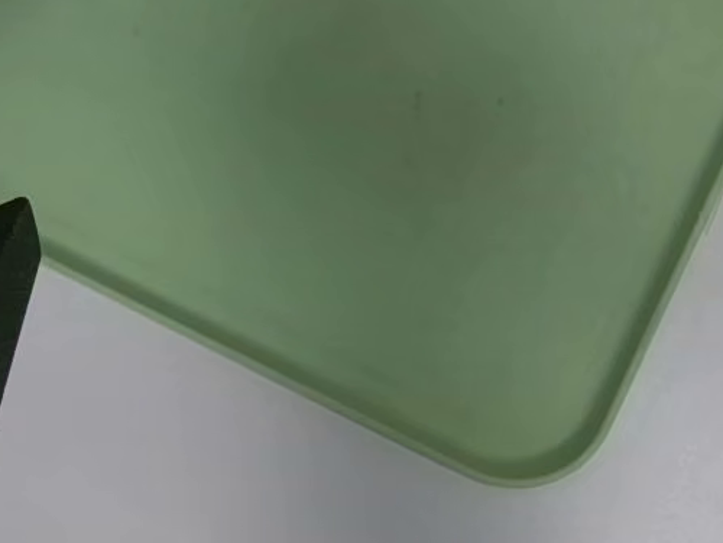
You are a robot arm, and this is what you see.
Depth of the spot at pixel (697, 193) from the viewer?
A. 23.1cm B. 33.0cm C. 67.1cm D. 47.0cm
B.
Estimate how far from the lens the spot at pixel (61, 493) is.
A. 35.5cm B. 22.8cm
A.
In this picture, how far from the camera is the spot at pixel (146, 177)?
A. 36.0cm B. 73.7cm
A.
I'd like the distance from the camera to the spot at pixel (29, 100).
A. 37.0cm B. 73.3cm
A.
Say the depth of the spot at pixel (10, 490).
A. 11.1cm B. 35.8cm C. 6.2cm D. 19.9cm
B.
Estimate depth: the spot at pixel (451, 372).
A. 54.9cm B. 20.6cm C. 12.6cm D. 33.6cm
D.
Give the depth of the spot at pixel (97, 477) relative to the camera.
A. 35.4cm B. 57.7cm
A.
